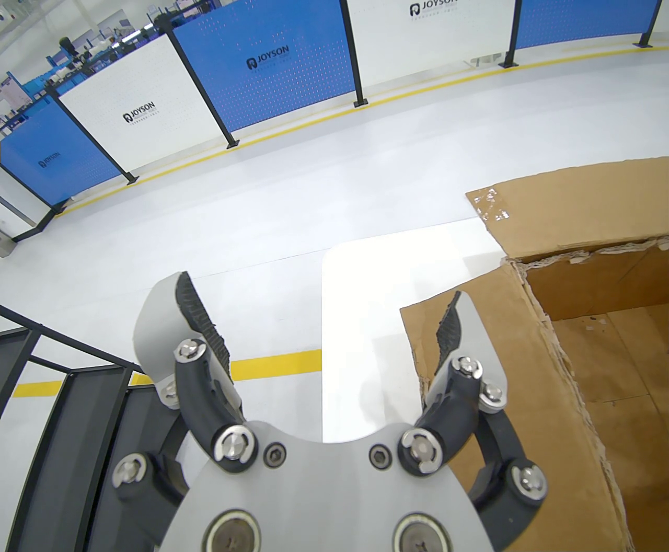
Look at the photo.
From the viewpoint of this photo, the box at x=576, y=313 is 0.3m away.
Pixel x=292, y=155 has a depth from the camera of 2.2m.
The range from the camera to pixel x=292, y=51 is 2.1m.
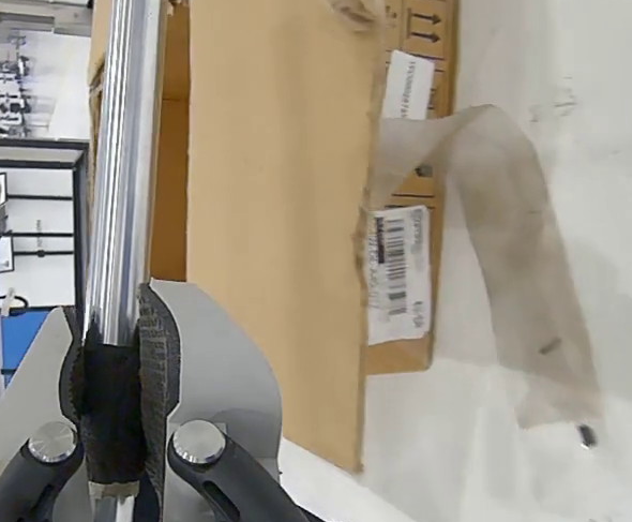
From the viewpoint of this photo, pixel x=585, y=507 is 0.3m away.
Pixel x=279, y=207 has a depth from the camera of 0.2m.
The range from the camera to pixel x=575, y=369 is 0.3m.
